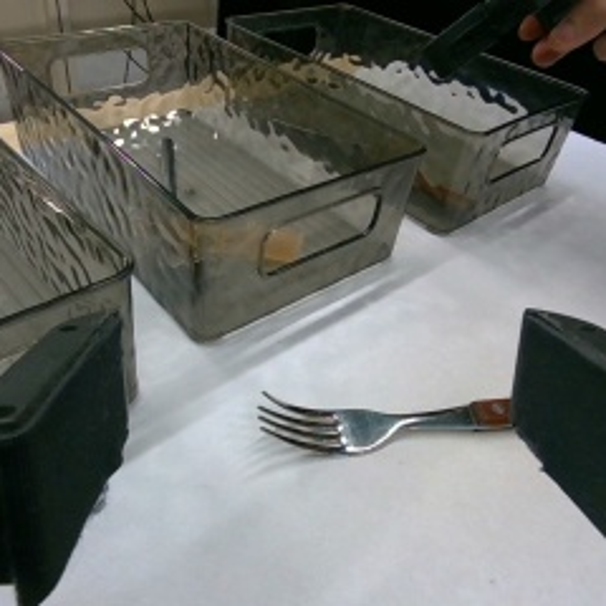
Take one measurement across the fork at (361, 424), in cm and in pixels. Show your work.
Actual span ≈ 10.9 cm
Opposite edges: (263, 421), (495, 429)
Span in pixels = √((495 - 263)² + (429 - 421)²) = 232 px
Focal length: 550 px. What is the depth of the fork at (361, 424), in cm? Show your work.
Depth = focal length × actual span / span in pixels = 550 × 10.9 / 232 = 25.8 cm
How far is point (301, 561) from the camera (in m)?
0.204
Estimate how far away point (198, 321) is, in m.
0.272
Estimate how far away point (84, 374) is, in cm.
7.9
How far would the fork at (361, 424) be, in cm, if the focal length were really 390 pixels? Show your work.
Depth = focal length × actual span / span in pixels = 390 × 10.9 / 232 = 18.3 cm
